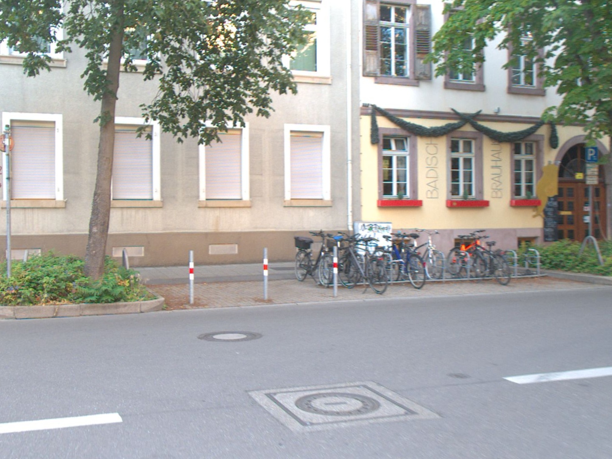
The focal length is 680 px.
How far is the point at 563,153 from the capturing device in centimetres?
2681

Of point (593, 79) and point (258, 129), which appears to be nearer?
point (593, 79)

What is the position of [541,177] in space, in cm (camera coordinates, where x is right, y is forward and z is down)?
(786, 2316, -164)

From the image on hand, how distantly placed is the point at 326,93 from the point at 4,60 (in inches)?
347

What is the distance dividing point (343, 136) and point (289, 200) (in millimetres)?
2527

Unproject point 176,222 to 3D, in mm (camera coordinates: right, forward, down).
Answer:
(-3521, 18506, -187)

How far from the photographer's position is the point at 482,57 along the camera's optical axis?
18524mm

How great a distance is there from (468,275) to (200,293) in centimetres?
670

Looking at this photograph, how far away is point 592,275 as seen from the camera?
16374 millimetres

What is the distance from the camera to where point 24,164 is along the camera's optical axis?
17132mm

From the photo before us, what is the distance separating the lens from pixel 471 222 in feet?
73.0

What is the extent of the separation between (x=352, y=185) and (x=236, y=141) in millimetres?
3720

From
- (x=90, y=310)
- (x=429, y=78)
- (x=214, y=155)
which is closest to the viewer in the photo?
(x=90, y=310)

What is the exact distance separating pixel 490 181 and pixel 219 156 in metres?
9.10

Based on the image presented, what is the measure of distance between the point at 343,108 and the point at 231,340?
1293cm

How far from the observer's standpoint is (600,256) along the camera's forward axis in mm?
16830

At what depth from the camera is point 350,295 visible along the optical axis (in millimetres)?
13524

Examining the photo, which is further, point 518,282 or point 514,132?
point 514,132

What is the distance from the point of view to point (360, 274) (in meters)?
15.0

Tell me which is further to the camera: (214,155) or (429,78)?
(429,78)

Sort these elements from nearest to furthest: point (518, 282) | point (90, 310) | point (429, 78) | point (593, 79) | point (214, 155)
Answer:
point (90, 310), point (518, 282), point (593, 79), point (214, 155), point (429, 78)

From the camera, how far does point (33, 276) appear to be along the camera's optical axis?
37.6 feet

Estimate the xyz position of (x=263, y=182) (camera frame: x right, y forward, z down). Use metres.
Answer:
(-1.22, 19.45, -1.27)
